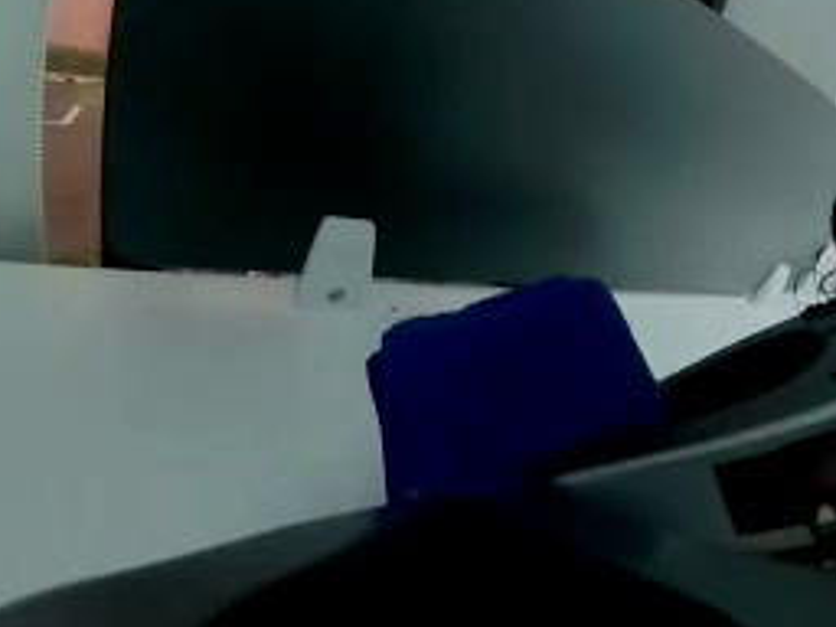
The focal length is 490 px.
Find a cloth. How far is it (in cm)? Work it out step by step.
Position in the image: (514, 380)
Edges: (380, 431), (640, 354)
Size in pixels = √((640 − 380)² + (431 − 354)²) = 271 px
True size ≈ 8.3 cm
Distance = focal length × true size ÷ size in pixels = 490 × 8.3 ÷ 271 = 15.0 cm
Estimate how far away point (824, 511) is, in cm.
9.2
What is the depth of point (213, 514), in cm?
16.7
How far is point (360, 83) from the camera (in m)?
0.24
